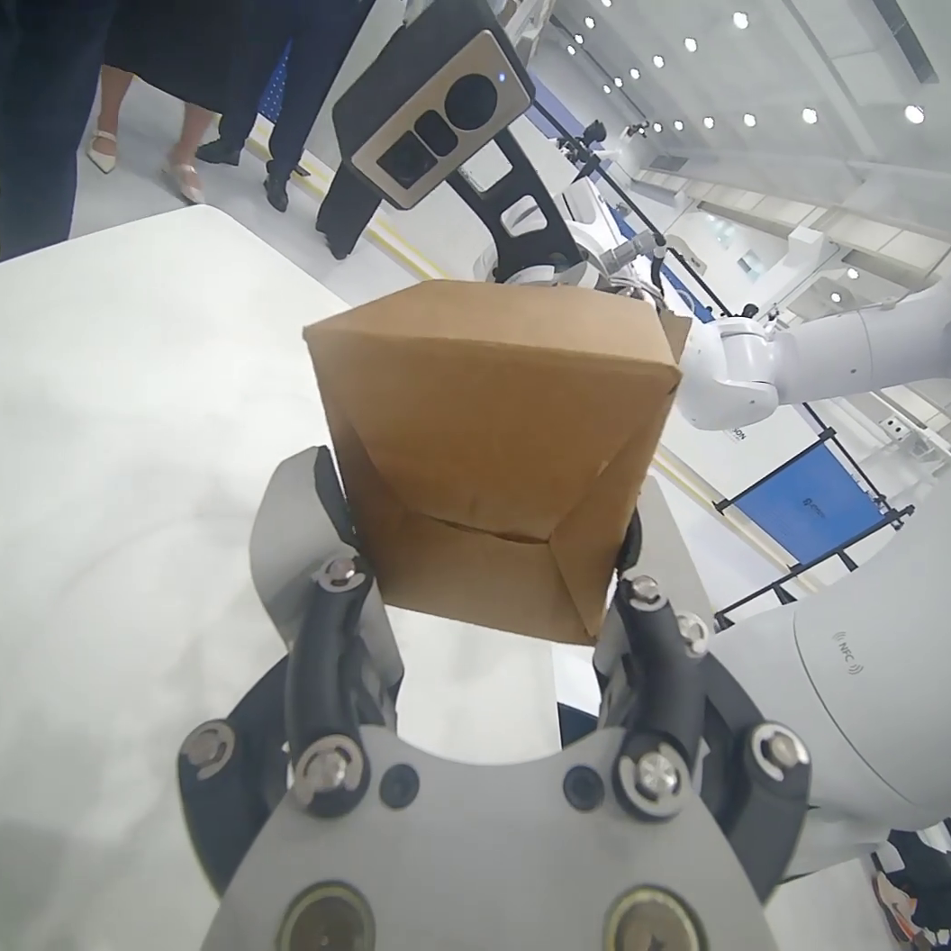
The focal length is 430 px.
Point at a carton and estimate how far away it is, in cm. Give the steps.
Pixel: (495, 424)
Endpoints: (325, 412), (643, 480)
Size in the image = sqrt((643 - 325)^2 + (480 - 412)^2) = 325 px
True size: about 6.8 cm
Depth = focal length * true size / size in the image = 430 * 6.8 / 325 = 9.0 cm
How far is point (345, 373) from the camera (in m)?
0.086
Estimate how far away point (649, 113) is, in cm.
497.2
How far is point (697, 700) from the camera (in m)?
0.070
